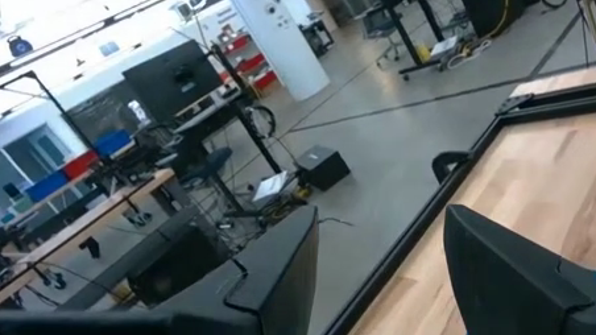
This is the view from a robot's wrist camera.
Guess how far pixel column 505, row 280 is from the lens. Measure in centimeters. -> approx. 7.2 cm
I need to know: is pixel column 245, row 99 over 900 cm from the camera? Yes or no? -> no
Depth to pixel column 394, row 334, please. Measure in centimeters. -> approx. 52.2 cm
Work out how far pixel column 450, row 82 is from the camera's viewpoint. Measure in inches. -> approx. 157.9 in
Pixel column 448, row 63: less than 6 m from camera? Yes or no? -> yes
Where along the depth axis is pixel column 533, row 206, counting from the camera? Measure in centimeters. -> approx. 56.0 cm
